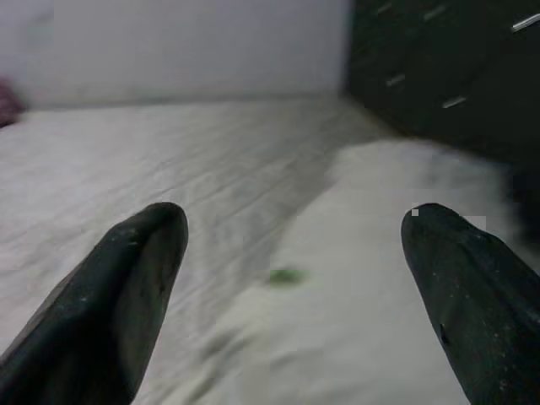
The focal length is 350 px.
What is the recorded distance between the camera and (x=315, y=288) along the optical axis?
374mm

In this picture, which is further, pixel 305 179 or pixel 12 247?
pixel 305 179

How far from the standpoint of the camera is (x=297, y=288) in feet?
1.243

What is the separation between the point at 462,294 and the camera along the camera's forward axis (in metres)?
0.072

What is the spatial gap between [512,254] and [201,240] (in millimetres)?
605

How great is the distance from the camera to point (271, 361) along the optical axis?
1.139 ft

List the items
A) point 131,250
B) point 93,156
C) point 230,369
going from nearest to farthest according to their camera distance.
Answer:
point 131,250, point 230,369, point 93,156

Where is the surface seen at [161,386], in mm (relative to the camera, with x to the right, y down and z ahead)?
(-139, 223, 417)

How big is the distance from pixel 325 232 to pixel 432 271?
1.220 feet

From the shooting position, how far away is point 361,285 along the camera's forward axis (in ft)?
1.198

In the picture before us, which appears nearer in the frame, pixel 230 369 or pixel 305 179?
pixel 230 369

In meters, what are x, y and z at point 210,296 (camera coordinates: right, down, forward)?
(-0.100, 0.145, 0.533)

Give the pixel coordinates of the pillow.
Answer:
[379,278]

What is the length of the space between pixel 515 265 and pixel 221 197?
726 mm

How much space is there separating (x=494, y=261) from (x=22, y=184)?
0.985 meters

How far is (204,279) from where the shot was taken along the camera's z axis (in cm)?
56.2

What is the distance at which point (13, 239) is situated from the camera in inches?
25.07

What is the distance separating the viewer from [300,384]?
331 millimetres
